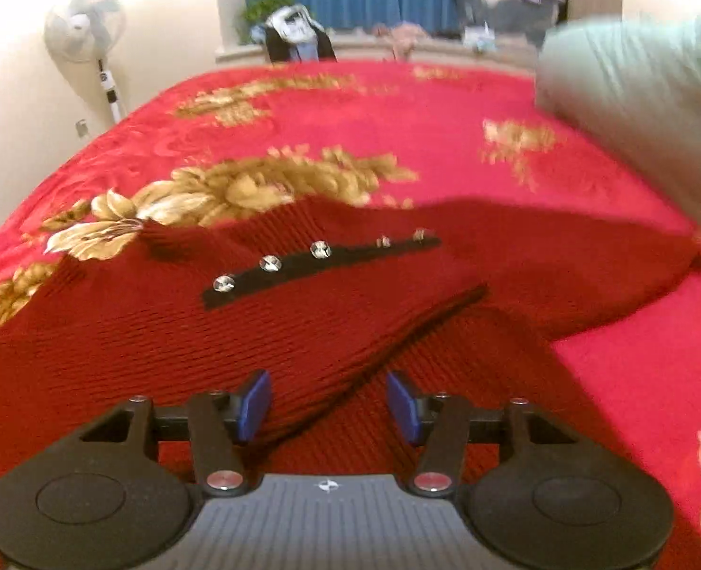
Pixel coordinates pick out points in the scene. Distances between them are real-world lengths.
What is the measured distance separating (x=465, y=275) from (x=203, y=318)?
16.5 centimetres

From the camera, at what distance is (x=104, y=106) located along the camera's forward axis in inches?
54.57

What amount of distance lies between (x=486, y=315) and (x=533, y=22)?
212.2 cm

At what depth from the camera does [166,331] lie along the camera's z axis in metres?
0.19

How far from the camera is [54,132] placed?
3.772 ft

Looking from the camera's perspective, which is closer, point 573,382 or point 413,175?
point 573,382

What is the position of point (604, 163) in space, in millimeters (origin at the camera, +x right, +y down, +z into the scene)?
(470, -224, 500)

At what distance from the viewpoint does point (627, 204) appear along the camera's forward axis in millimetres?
387

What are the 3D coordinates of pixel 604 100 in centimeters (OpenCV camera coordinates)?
(53.1, -38.1, 51.7)

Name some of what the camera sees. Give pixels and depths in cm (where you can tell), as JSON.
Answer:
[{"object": "grey-green pillow", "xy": [634, 98]}, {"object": "cardigan", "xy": [355, 369], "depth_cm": 16.9}, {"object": "bed", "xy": [435, 140], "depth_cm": 48.0}, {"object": "white standing fan", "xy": [87, 32]}]

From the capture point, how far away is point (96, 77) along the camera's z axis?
123.6cm

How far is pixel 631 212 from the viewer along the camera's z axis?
36.8 centimetres

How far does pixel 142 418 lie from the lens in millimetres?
76

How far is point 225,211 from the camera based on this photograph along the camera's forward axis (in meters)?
0.33

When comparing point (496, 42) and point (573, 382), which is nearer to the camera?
point (573, 382)

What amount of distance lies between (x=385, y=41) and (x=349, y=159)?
151.1cm

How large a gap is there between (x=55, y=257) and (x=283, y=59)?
1.58m

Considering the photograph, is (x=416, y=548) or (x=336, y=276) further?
(x=336, y=276)
